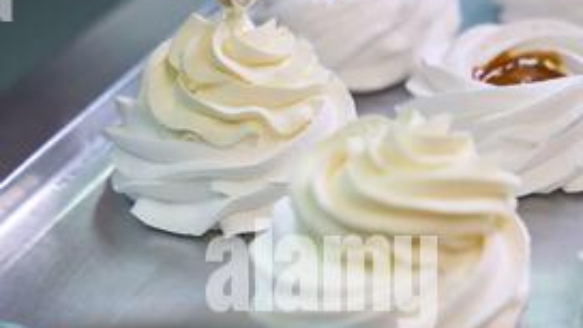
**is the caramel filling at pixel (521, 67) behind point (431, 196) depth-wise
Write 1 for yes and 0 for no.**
1

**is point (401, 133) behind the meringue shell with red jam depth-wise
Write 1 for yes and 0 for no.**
0

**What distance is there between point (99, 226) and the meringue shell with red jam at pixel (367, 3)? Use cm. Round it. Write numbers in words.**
Fifteen centimetres.

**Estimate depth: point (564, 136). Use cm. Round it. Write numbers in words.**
Seventy-six centimetres.

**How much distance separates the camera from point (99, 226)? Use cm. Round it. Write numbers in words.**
Seventy-five centimetres.

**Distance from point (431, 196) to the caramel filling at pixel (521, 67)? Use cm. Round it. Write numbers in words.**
Fourteen centimetres.

